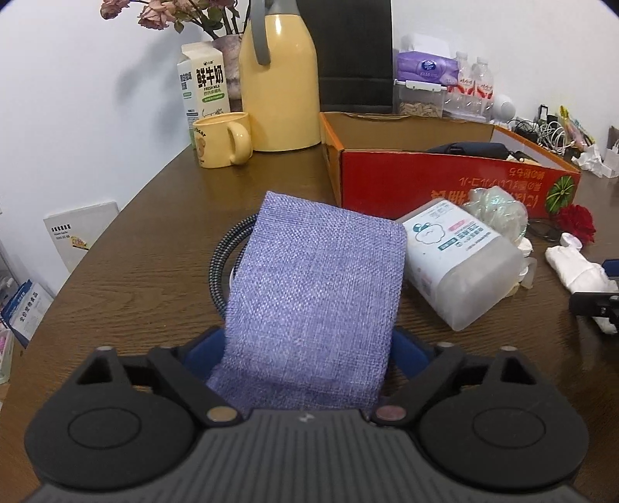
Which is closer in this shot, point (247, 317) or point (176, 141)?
point (247, 317)

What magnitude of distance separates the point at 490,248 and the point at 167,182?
17.06 inches

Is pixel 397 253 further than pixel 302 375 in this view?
Yes

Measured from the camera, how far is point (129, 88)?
0.573 m

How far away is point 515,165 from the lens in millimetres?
228

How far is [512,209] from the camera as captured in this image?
19.3 cm

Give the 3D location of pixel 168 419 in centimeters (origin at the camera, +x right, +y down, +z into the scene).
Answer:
(-3.2, 3.6, 5.2)

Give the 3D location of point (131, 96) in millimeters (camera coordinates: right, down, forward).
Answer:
(-481, -441, 588)

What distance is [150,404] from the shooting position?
5.6 cm

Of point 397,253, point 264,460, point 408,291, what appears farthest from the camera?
point 408,291

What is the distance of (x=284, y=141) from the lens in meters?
0.458

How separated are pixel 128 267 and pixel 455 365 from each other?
0.272 m

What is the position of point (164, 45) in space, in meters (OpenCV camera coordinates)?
(-0.365, -0.543, 0.517)

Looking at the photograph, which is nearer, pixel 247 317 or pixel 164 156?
pixel 247 317

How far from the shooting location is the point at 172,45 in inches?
20.55

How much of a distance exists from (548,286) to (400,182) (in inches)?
6.58

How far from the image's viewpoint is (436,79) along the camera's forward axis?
47.7 cm

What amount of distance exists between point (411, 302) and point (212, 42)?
604mm

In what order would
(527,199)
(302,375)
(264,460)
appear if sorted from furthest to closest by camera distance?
1. (527,199)
2. (302,375)
3. (264,460)

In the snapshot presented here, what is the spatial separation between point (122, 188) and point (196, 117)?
1.479 ft

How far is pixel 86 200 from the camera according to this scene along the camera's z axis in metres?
0.760

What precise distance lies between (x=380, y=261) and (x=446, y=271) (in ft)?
0.153

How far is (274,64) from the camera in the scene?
0.378m
